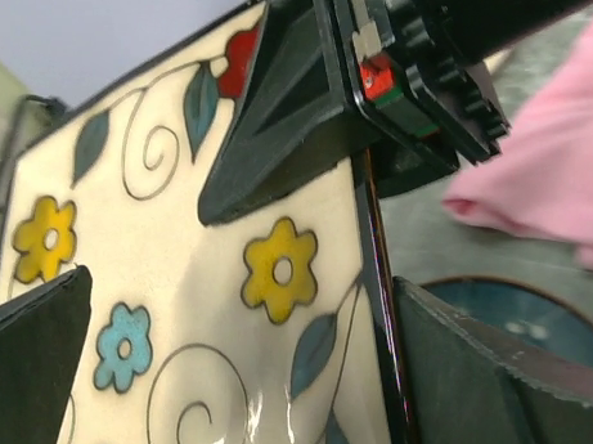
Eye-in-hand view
Judging by eye, the flower-painted cream square plate at (227, 408) is one hundred seventy millimetres from the camera.
